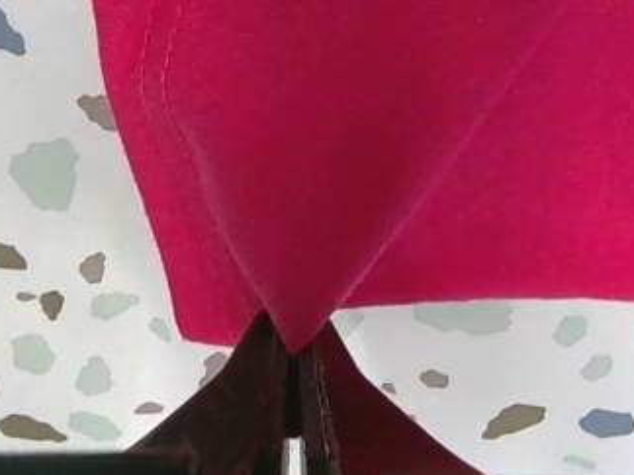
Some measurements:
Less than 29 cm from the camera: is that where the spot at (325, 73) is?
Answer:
yes
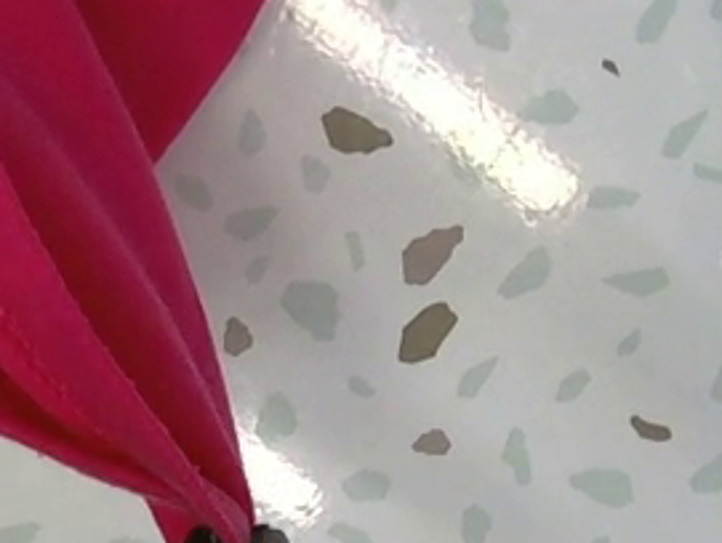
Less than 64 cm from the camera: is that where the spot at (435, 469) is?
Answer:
yes
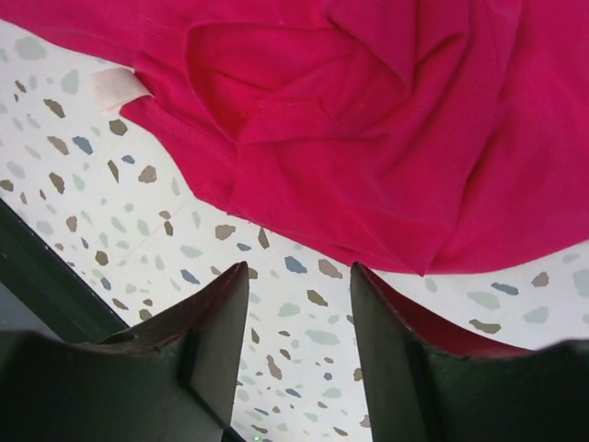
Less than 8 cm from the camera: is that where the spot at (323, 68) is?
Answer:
no
